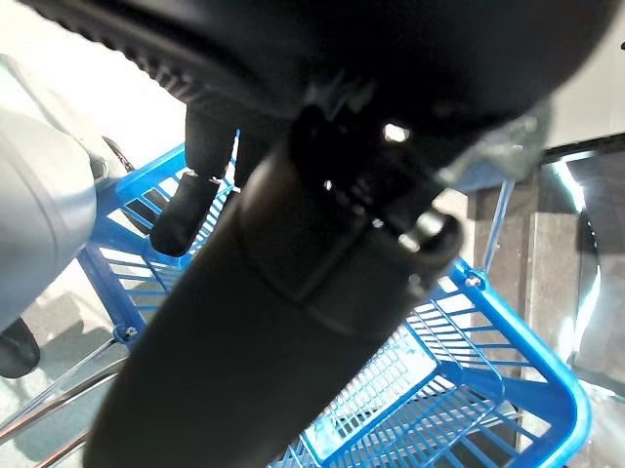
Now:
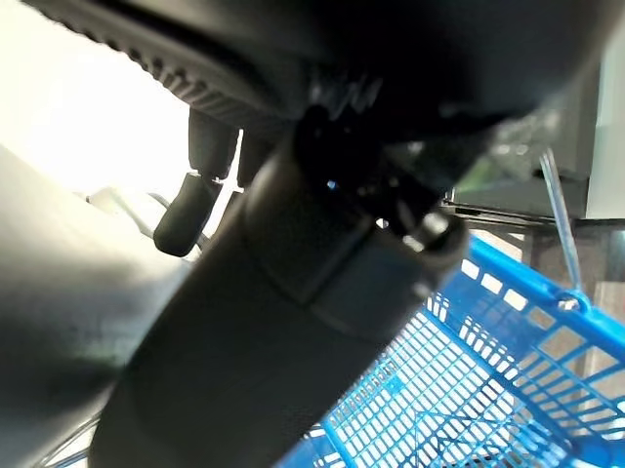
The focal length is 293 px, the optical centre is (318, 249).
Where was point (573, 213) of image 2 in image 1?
hidden
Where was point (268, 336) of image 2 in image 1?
moved
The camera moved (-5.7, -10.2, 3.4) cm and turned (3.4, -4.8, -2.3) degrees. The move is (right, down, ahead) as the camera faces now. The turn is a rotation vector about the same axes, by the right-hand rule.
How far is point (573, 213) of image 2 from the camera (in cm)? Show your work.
Same point in image 1: hidden, so can't triangulate
Depth by eye ≈ 50.0 cm
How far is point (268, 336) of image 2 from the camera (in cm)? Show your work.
Same point in image 1: it moved, so can't triangulate
Depth by eye ≈ 5.1 cm
